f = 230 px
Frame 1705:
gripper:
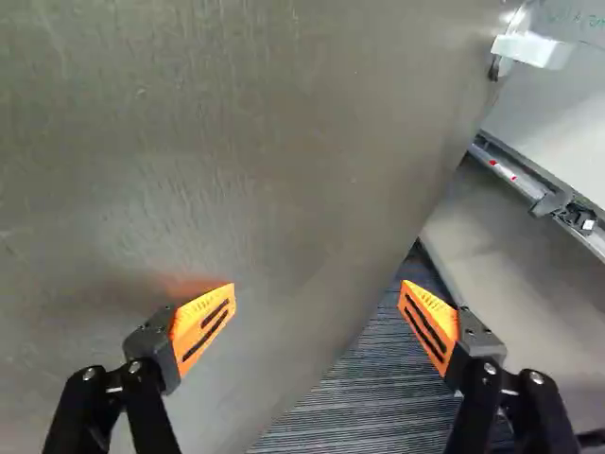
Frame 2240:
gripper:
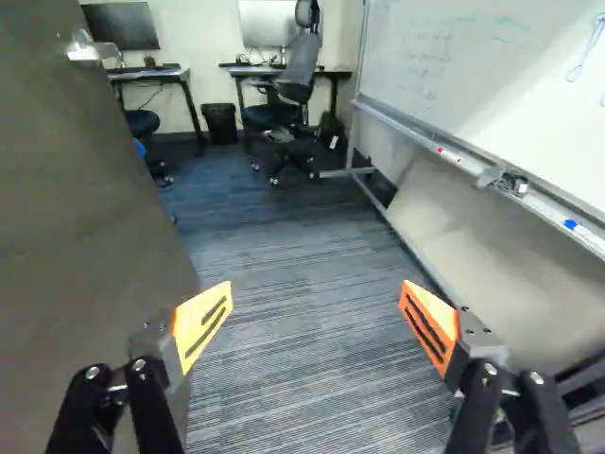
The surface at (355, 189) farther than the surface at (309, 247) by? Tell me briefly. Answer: By about 0.571 m.
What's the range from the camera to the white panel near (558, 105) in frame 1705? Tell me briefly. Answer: 0.640 m.
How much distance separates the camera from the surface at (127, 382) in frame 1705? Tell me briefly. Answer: Approximately 0.096 m.
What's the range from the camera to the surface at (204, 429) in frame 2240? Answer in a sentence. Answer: I'd estimate 0.769 m.
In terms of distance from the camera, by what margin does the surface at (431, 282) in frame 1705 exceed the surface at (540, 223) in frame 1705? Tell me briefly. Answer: Just about 0.446 m.
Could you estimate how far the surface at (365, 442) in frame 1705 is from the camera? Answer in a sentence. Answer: The surface at (365, 442) in frame 1705 sits about 0.762 m away.
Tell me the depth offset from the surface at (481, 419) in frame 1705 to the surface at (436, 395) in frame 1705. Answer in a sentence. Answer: It's 0.799 m deeper.
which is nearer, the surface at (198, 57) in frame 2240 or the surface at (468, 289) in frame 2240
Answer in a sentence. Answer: The surface at (468, 289) in frame 2240 is closer to the camera.
